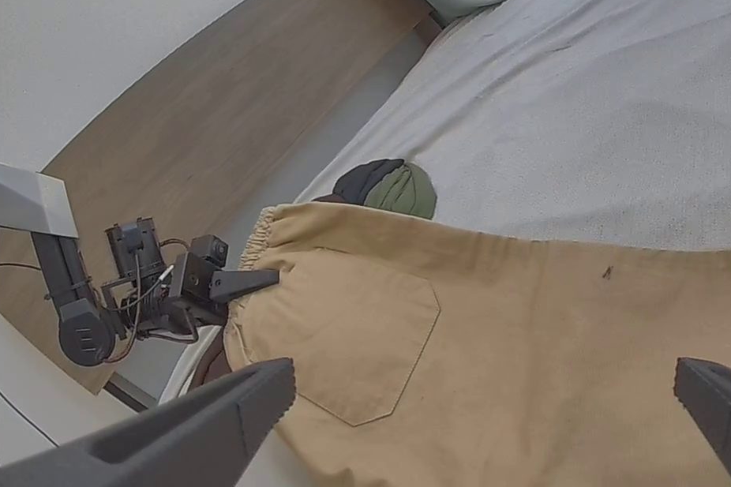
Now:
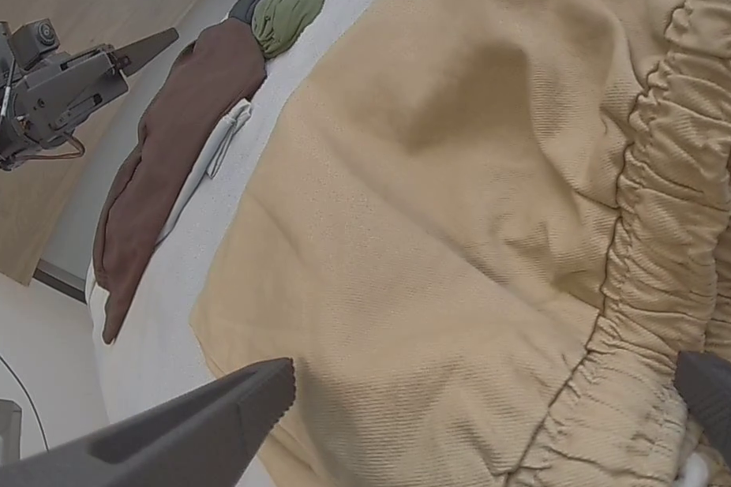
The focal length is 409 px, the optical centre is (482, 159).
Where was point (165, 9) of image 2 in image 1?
[261, 156]
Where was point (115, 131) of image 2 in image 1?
hidden
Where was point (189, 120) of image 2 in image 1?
hidden
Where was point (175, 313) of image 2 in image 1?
out of view
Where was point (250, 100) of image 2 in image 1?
hidden
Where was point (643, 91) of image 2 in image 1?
out of view
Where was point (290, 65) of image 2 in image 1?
hidden
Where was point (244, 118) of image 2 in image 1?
hidden
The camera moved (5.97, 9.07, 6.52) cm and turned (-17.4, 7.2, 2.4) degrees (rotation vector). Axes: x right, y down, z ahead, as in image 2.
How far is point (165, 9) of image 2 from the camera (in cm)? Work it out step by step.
In image 1: (261, 156)
Lens distortion: too large to triangulate
Depth by eye ≈ 77.3 cm
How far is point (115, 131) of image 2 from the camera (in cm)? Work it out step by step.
In image 1: hidden, so can't triangulate
Depth by eye ≈ 70.0 cm
